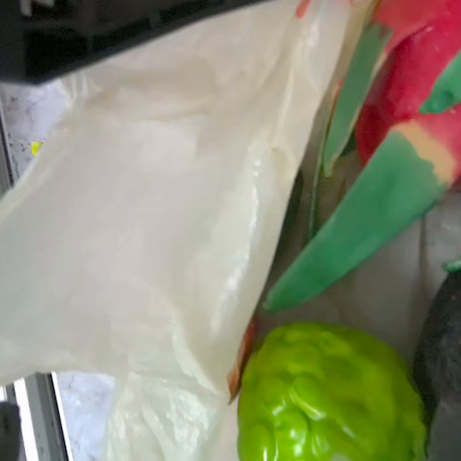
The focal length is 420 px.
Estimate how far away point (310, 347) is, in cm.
16.7
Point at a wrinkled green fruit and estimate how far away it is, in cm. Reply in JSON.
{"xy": [330, 397], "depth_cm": 15.3}
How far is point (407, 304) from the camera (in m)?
0.208
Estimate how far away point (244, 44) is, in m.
0.115
